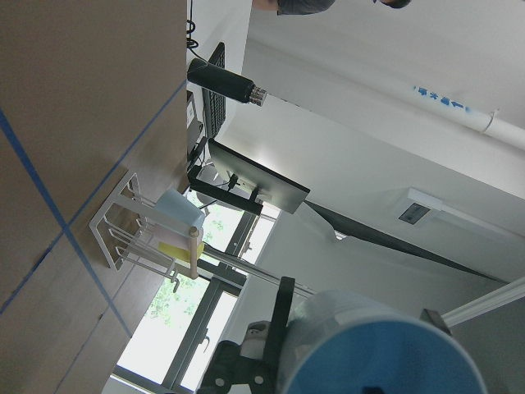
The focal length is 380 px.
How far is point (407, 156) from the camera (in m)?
2.383
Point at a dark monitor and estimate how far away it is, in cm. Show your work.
Location: (267, 185)
Edges: (212, 159), (299, 204)
Span in the image = √((299 − 212)² + (204 − 159)²) = 98 px
Actual span ≈ 31.5 cm
Distance from the camera = focal length × actual span / span in the image = 380 × 31.5 / 98 = 122.1 cm
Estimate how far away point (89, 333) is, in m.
0.876
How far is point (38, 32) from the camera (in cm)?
38.5
